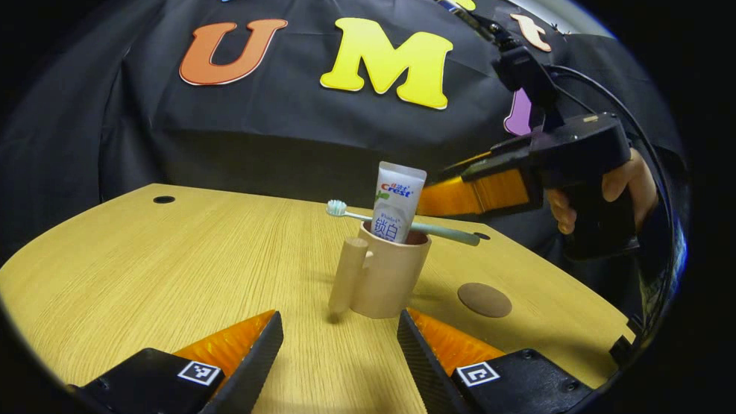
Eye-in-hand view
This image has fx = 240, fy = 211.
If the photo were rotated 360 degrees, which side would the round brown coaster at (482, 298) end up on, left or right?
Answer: right
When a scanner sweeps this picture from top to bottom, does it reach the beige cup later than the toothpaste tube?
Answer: yes
